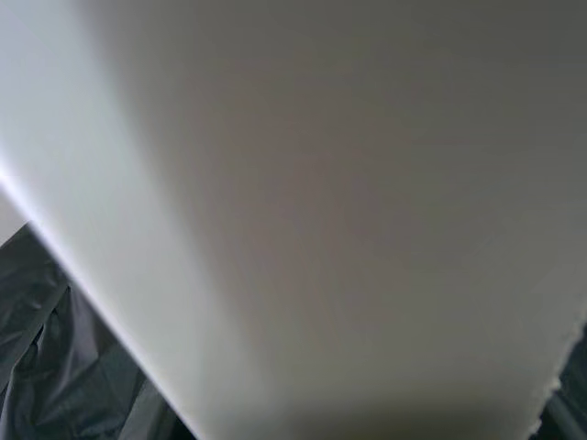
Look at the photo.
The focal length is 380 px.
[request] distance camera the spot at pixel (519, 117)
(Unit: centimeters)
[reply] 3.5cm
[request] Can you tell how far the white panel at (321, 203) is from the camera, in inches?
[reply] 1.5in
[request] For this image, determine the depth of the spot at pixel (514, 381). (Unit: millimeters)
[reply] 55mm
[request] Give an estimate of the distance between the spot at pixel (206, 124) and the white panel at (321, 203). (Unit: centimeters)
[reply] 1.4cm
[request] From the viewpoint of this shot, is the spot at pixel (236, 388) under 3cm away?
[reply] no
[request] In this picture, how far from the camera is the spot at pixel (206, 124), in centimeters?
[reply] 3.6cm
